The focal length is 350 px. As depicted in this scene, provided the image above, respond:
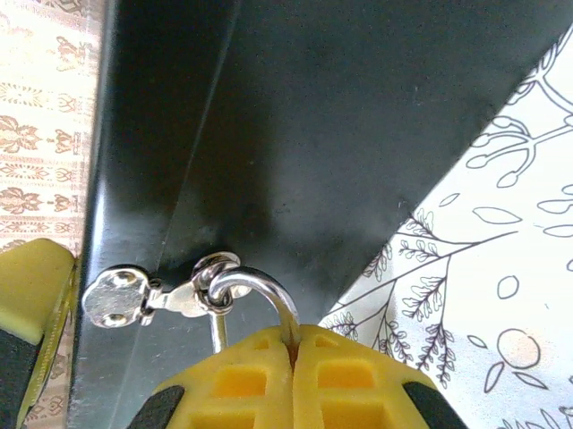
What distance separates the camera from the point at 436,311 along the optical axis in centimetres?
9.7

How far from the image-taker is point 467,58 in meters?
0.069

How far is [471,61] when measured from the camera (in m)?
0.070

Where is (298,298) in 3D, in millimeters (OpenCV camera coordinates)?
(3, 28, 117)

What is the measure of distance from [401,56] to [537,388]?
76mm

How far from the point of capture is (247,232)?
0.083m

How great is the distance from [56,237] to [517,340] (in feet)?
2.569

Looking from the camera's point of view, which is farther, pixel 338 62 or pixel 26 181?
pixel 26 181

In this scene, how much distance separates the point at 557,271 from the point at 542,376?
0.023 metres

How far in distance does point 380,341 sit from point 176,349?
66 millimetres

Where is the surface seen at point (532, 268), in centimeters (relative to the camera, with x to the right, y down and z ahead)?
(5.5, 1.2, 7.8)

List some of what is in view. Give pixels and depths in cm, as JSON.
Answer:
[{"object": "padlock", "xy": [260, 288], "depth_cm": 8.0}]

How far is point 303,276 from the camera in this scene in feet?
0.352

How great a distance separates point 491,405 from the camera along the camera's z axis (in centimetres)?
8.4

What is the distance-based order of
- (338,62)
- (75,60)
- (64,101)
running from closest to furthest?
(338,62)
(75,60)
(64,101)

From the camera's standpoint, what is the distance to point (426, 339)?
99 millimetres

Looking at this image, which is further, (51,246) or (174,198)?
(51,246)

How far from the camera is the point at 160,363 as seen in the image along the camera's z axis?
115 mm
